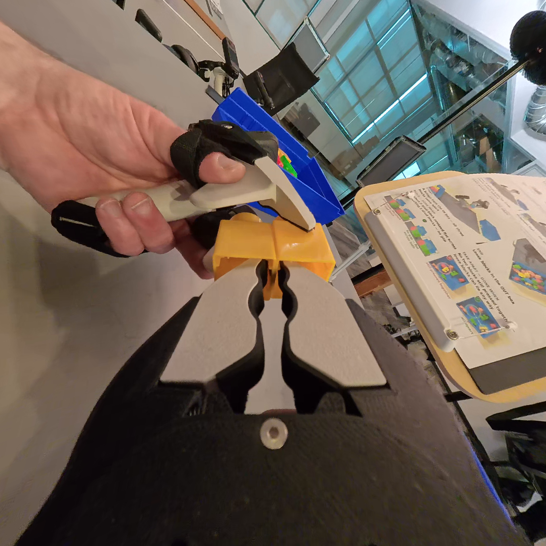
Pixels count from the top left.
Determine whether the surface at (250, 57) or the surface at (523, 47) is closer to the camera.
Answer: The surface at (523, 47)
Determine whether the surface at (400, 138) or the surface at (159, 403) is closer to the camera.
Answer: The surface at (159, 403)
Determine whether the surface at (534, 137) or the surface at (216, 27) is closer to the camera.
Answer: The surface at (216, 27)
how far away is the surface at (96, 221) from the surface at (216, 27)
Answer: 1.99 m
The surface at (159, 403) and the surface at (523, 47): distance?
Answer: 2.35 m
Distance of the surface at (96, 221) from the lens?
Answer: 0.14 m
